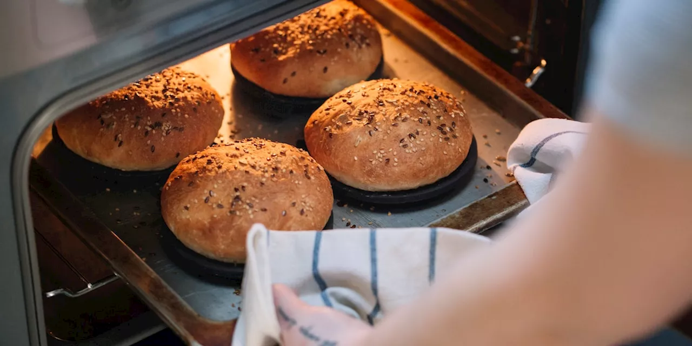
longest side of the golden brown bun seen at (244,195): 11.3 cm
